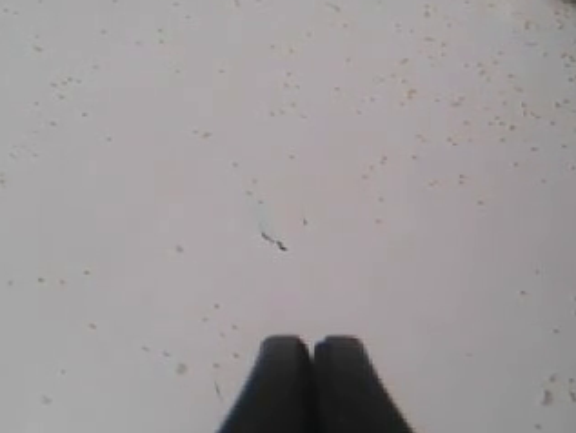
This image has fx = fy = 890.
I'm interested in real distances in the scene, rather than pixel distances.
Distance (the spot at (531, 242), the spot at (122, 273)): 181 millimeters.
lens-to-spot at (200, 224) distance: 407 millimeters.
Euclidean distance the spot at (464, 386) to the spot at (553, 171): 111 millimeters.
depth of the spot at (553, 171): 411 millimeters.
